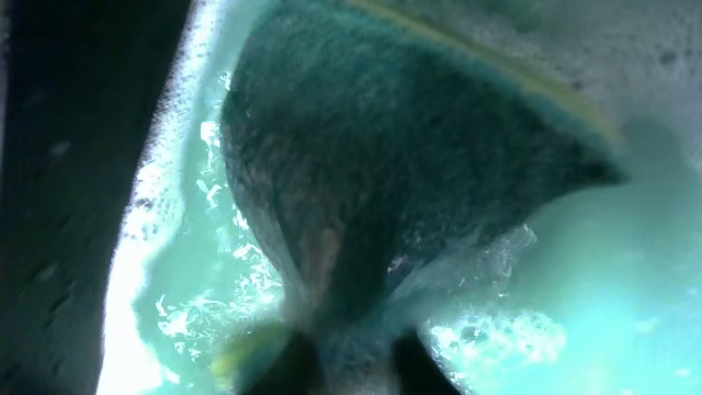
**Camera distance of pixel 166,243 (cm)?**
9.2

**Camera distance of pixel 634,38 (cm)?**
6.9

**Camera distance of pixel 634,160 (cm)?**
7.7

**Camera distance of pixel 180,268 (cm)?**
9.6

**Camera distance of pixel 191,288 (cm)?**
9.9

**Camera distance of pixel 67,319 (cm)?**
8.4

